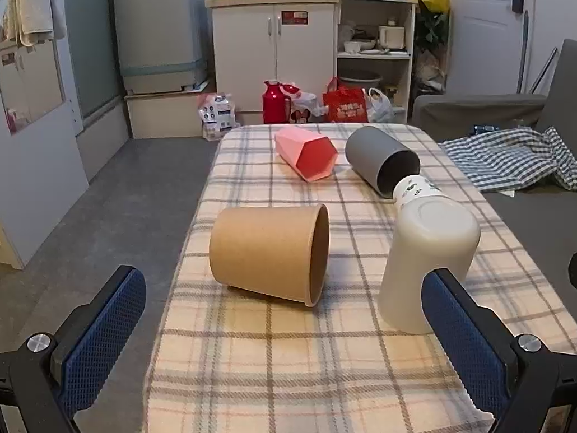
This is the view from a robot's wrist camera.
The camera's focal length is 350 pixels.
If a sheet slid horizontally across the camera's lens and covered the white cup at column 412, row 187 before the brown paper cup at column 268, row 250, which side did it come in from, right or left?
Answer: right
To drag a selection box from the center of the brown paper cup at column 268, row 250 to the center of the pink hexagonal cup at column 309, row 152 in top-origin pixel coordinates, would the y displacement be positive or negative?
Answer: negative
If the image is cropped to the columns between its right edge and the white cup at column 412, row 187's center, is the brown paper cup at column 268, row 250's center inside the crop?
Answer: no
